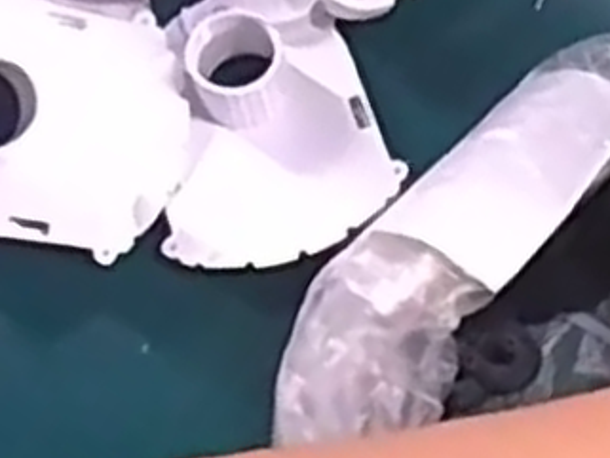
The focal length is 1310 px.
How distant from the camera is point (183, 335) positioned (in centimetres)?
38.7

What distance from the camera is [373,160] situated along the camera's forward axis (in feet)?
1.266

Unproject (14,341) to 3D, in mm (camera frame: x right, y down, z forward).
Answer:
(-81, 31, 392)

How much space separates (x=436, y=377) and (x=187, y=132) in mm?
104

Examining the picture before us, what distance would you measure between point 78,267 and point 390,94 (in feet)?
0.337

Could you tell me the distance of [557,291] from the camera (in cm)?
37.2

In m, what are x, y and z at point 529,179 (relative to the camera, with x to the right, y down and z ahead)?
(0.060, -0.013, 0.351)

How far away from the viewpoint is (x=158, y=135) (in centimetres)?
38.6

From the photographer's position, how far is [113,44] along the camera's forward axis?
37.8cm

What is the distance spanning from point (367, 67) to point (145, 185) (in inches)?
2.92

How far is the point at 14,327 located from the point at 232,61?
9.7cm

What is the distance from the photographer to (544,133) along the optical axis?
35.7 cm

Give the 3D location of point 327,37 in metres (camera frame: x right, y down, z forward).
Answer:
(0.007, -0.058, 0.397)

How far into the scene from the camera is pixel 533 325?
1.223 feet

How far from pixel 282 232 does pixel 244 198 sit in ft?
0.053

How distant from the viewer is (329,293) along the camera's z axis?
0.351 meters

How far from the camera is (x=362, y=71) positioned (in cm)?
39.7

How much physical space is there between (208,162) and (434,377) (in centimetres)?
9.5
